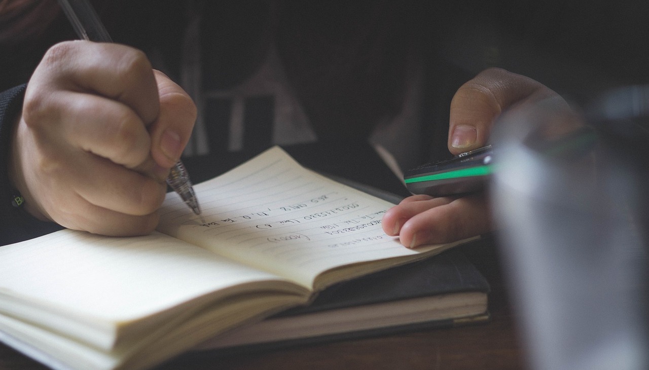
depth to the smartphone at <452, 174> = 43.4 cm
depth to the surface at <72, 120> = 41.3 cm
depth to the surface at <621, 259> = 27.7 cm
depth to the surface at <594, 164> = 28.2 cm
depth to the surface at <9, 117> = 49.6 cm
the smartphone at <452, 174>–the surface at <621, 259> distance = 16.5 cm
